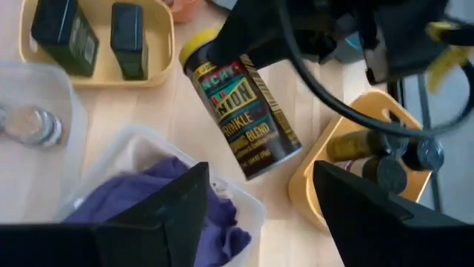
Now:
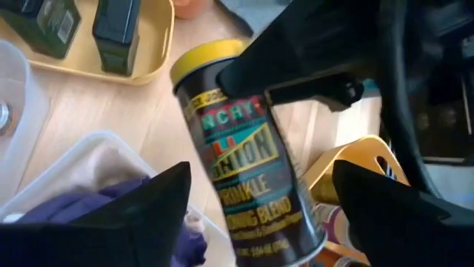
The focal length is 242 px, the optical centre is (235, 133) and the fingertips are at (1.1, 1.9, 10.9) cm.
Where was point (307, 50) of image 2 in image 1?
[260, 21]
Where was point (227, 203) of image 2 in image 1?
[228, 135]
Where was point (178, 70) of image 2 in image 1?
[182, 54]
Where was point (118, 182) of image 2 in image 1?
[153, 165]
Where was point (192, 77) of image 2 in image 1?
[192, 58]
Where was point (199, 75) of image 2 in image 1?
[196, 55]
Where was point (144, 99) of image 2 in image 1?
[162, 97]
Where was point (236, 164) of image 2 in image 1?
[228, 108]
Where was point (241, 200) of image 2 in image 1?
[236, 130]
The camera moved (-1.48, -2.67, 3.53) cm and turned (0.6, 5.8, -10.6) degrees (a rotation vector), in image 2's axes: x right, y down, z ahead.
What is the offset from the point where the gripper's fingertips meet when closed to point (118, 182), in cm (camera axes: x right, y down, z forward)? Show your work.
In image 1: (153, 165)
Lens distortion: small
Corrected for the turn = (153, 165) rotated by (-0.6, -5.8, 10.6) degrees = (120, 150)
Shift in y = 150 − 182 = -32 px
Pixels from centre = 150 − 133 = 17 px
Depth = (focal length × move down − pixels from centre × move ahead) / shift = (242 × (-2.67) − 17 × 3.53) / (-32) = (-646.14 − 60.01) / (-32) = -706.15 / (-32) = 22.1 cm
Right of the camera = (x − centre x) × depth / focal length = (118 − 235) × 22.1 / 242 = -10.7 cm
Down from the camera = (y − centre y) × depth / focal length = (182 − 133) × 22.1 / 242 = 4.5 cm
Offset = (right, down, depth) − fingertips = (-10.7, 4.5, 22.1) − (1.1, 1.9, 10.9) = (-11.8, 2.6, 11.2) cm
Between the fingers? no
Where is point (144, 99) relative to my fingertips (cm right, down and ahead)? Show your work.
In image 1: (162, 97)
Lens distortion: small
Corrected for the turn = (162, 97) rotated by (-0.6, -5.8, 10.6) degrees = (143, 83)
Shift in y = 83 − 99 = -16 px
Pixels from centre = 83 − 133 = -50 px
Depth = (focal length × move down − pixels from centre × move ahead) / shift = (242 × (-2.67) − (-50) × 3.53) / (-16) = (-646.14 − (-176.5)) / (-16) = -469.64 / (-16) = 29.4 cm
Right of the camera = (x − centre x) × depth / focal length = (144 − 235) × 29.4 / 242 = -11.1 cm
Down from the camera = (y − centre y) × depth / focal length = (99 − 133) × 29.4 / 242 = -4.1 cm
Offset = (right, down, depth) − fingertips = (-11.1, -4.1, 29.4) − (1.1, 1.9, 10.9) = (-12.2, -6.0, 18.5) cm
Between the fingers? no
